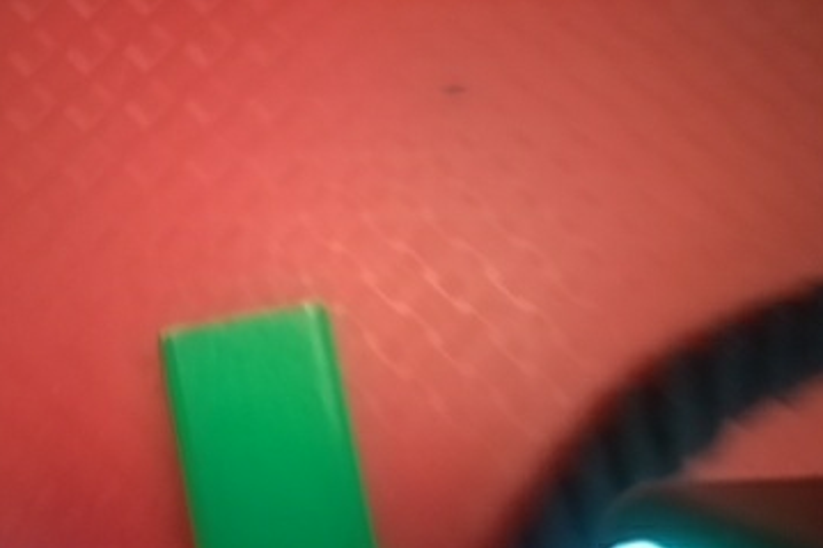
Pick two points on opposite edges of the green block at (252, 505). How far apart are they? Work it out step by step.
Actual span ~ 2.8 cm
Endpoints: (192, 518), (361, 484)
Span in the image = sqrt((361 - 192)**2 + (518 - 484)**2) = 172 px
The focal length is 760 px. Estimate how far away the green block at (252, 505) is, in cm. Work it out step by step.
Distance = focal length * actual span / span in the image = 760 * 2.8 / 172 = 12.4 cm
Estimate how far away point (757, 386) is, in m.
0.131
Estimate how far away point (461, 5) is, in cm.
14.4
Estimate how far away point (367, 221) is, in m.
0.139
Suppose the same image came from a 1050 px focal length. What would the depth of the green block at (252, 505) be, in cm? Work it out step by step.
Distance = focal length * actual span / span in the image = 1050 * 2.8 / 172 = 17.1 cm
